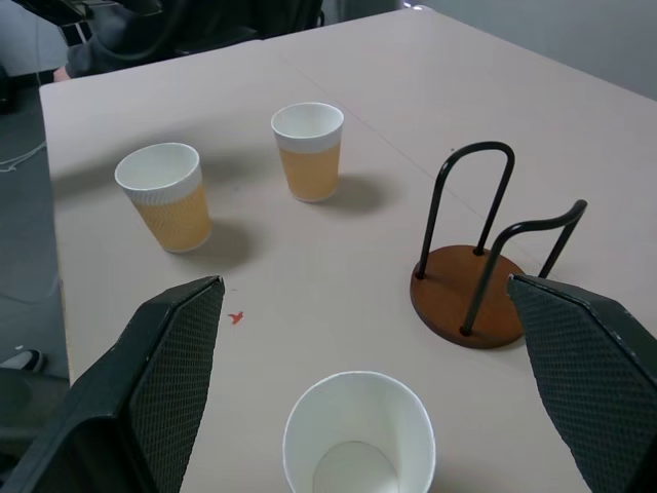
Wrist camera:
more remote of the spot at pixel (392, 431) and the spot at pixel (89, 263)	The spot at pixel (89, 263)
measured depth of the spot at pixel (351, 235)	15.6 in
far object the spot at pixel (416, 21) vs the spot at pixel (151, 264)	The spot at pixel (416, 21)
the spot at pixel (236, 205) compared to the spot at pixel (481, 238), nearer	The spot at pixel (481, 238)
